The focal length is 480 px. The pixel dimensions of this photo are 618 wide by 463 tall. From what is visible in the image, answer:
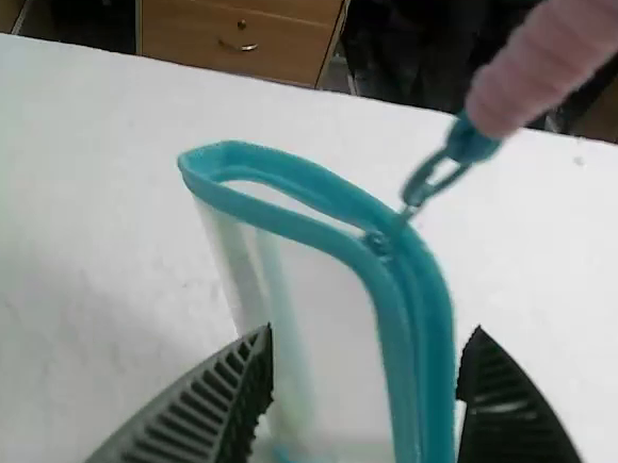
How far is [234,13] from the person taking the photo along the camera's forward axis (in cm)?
125.3

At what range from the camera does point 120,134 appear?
39.6 cm

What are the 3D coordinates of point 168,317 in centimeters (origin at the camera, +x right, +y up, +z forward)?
(-9.6, -5.9, 32.8)

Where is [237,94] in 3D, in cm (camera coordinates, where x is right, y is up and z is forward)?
(-6.8, 13.1, 46.0)

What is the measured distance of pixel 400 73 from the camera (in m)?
1.576

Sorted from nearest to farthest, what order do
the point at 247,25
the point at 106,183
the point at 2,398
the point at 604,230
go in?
the point at 2,398 < the point at 106,183 < the point at 604,230 < the point at 247,25

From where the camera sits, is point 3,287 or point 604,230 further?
point 604,230

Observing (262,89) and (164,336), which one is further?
(262,89)

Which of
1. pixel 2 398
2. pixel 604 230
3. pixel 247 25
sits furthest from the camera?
pixel 247 25

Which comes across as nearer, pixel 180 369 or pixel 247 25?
pixel 180 369

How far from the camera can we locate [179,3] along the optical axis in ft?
3.939

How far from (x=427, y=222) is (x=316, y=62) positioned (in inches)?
43.23

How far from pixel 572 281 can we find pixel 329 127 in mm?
272

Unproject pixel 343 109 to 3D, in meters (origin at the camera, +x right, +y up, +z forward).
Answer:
(0.035, 0.124, 0.495)

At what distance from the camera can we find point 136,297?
1.078 ft

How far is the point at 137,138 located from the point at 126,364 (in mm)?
189

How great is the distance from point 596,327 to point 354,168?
0.854 ft

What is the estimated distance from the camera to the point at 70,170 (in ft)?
1.196

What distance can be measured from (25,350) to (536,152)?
0.534 metres

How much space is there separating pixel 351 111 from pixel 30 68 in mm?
294

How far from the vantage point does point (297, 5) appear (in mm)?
1255

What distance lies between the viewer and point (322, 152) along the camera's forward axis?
1.493ft

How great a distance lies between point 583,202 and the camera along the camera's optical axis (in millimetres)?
540
